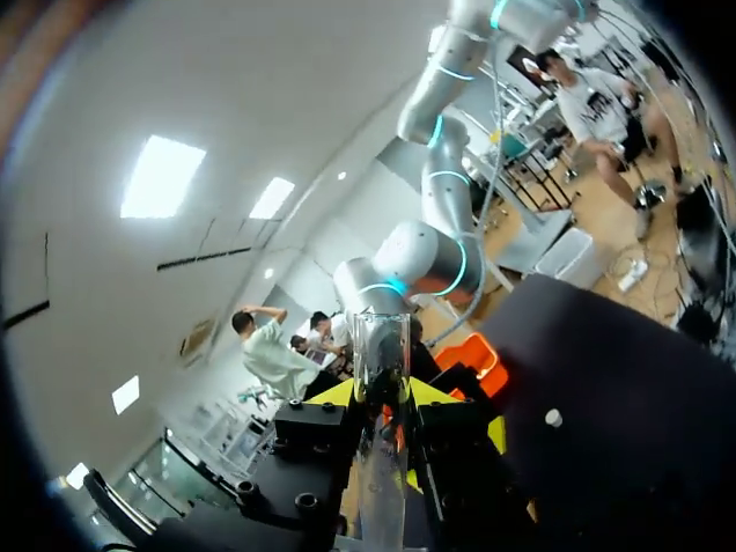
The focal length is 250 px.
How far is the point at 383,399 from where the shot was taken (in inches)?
3.72

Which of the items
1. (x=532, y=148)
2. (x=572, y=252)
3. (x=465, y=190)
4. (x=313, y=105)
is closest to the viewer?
(x=465, y=190)

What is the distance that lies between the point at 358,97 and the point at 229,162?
6.377 ft

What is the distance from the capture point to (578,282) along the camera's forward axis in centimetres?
107.3

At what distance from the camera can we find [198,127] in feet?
3.915

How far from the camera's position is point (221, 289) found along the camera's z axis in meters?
3.362

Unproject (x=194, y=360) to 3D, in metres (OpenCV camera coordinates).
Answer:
(-3.328, 1.545, 3.629)

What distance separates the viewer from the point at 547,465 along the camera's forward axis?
7.24 inches

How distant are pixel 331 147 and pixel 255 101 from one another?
76.25 inches

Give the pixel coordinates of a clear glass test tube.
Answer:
(380,369)

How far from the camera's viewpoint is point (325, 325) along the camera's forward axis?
239.6cm

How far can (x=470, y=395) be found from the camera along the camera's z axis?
0.223m

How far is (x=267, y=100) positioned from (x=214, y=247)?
5.734 feet

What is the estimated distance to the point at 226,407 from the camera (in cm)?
372.9

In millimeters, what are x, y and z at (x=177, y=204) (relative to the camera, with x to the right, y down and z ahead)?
(-1496, -582, 1438)

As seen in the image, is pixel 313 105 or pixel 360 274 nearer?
pixel 360 274

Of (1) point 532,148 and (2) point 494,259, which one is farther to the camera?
(2) point 494,259

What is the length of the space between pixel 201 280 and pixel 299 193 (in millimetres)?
1962
